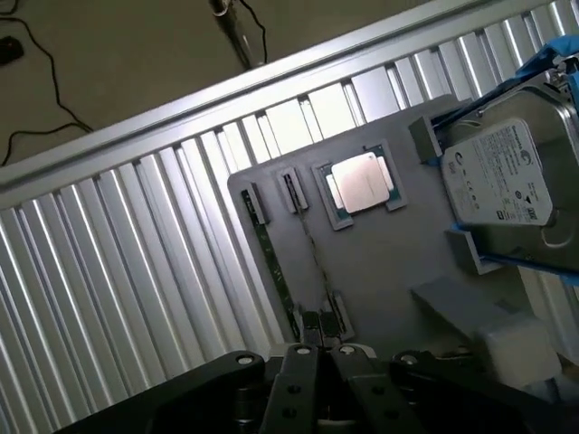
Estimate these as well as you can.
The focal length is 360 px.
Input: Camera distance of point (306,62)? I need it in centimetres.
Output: 30.6
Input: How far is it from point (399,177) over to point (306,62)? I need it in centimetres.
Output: 12.7
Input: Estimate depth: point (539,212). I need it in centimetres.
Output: 18.7
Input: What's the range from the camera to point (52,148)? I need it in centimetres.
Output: 31.9
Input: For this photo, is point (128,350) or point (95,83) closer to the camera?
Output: point (128,350)
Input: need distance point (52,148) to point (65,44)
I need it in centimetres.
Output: 114.1
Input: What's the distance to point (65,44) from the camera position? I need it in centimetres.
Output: 118.0
